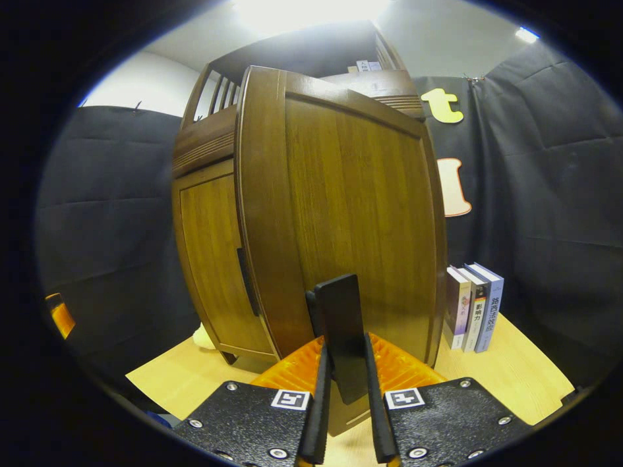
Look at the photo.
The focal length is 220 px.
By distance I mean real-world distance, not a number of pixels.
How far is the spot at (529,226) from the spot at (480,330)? 481 mm
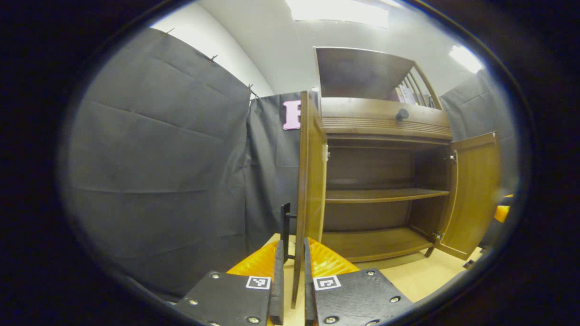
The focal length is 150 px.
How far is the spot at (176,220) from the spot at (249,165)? 911 mm
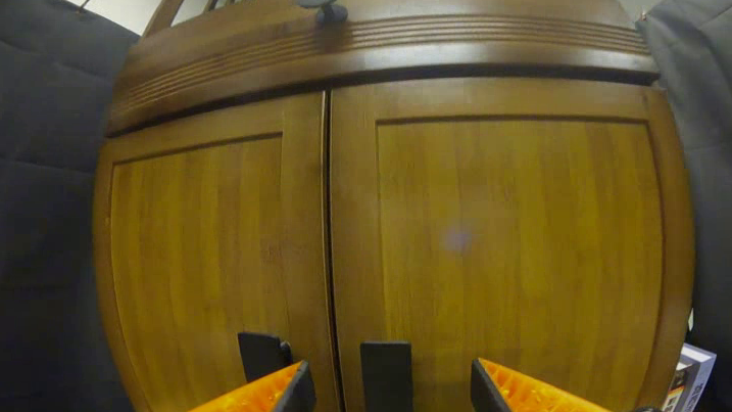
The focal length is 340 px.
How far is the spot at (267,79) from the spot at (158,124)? 128 mm
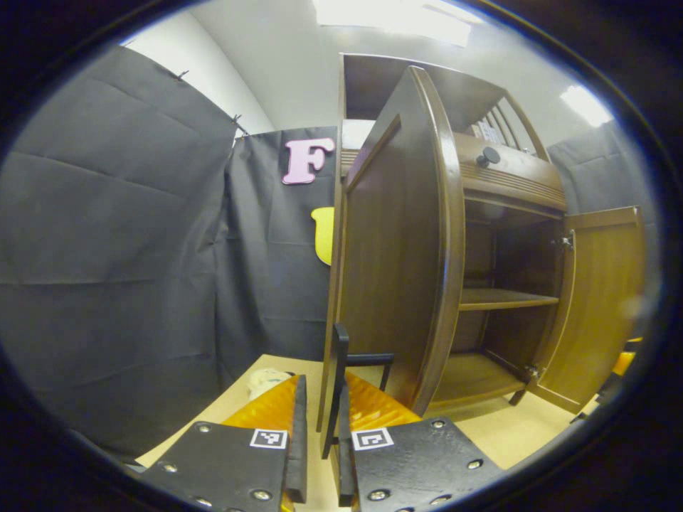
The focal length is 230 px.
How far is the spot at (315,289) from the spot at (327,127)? 1254 mm
